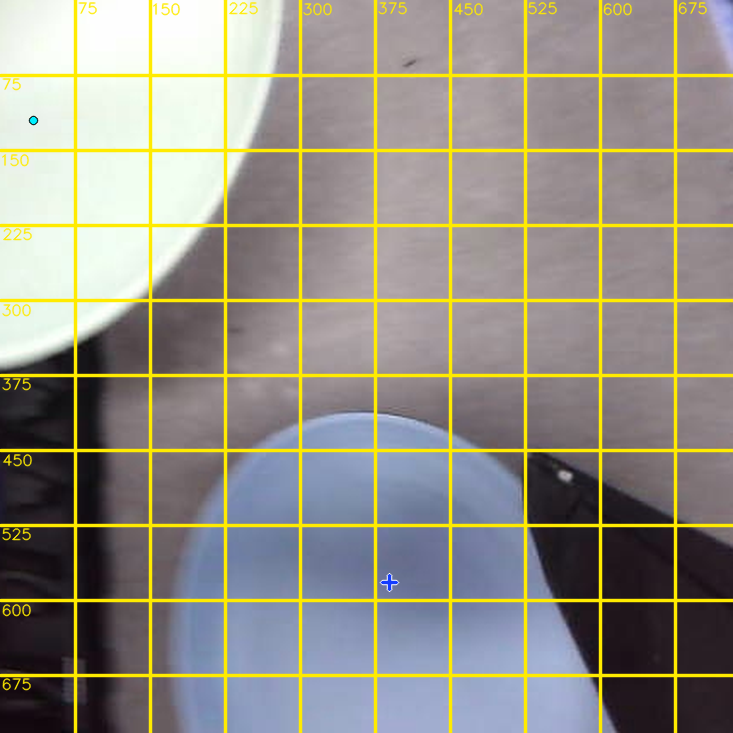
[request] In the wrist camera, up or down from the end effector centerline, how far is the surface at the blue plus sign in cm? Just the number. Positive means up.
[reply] -14.7
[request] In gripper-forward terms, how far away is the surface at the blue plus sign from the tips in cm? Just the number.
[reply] 15.7
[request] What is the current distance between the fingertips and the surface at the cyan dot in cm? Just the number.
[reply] 22.8
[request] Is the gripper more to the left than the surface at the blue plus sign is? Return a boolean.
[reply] true
